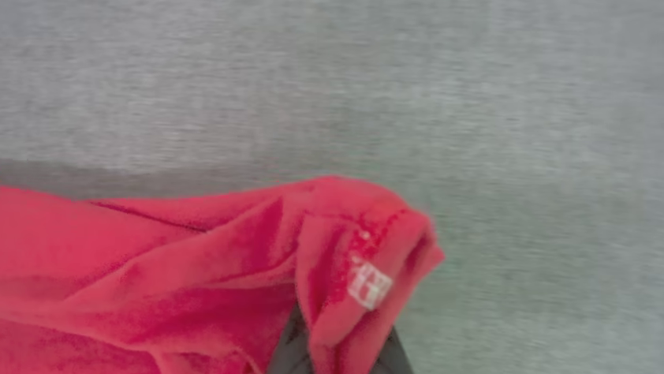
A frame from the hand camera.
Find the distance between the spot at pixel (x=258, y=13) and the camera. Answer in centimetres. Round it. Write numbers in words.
Fifteen centimetres
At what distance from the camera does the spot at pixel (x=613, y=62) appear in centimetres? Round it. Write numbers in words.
Fifteen centimetres
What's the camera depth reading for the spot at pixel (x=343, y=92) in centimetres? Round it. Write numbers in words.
Fifteen centimetres
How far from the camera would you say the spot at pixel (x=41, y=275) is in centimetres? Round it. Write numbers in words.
Fourteen centimetres
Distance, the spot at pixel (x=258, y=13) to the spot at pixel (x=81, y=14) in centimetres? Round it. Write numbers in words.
Seven centimetres
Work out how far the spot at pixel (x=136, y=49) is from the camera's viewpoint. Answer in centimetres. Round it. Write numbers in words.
Fifteen centimetres
